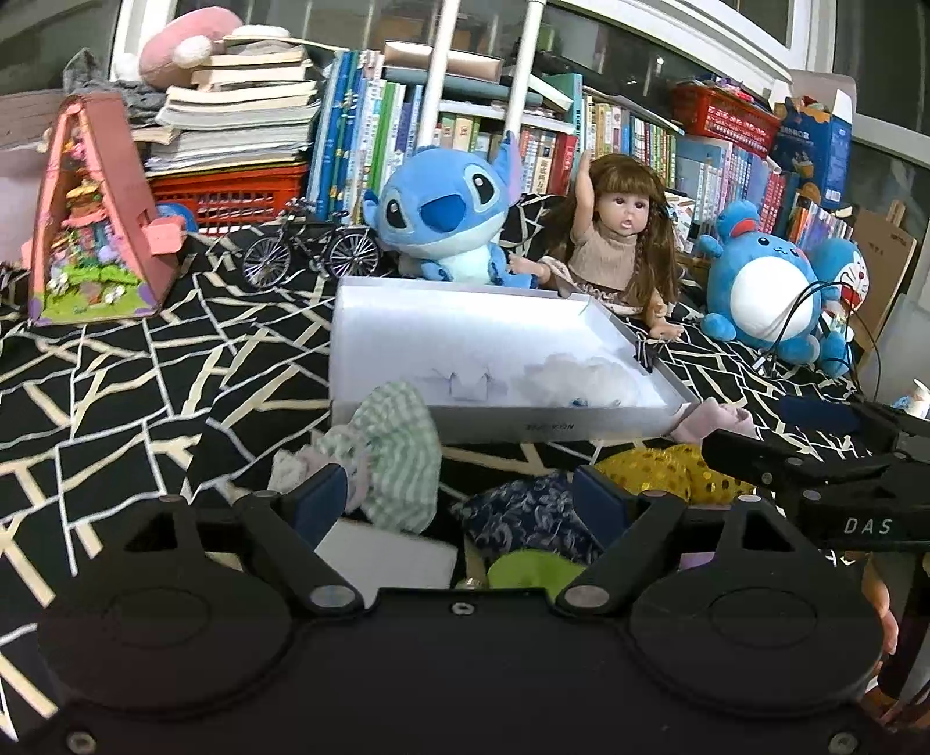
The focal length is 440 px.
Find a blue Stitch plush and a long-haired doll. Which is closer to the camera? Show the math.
Blue Stitch plush: pixel (448, 215), depth ≈ 42.6 cm
Long-haired doll: pixel (616, 244), depth ≈ 53.0 cm
Compare the depths: 42.6 < 53.0
Closer to the camera: blue Stitch plush
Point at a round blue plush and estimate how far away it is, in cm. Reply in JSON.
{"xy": [768, 291], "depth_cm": 51.4}
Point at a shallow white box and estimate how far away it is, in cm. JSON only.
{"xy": [523, 427], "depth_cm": 29.7}
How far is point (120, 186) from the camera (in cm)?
30.6
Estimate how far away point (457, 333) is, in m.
0.43
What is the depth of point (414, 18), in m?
0.62
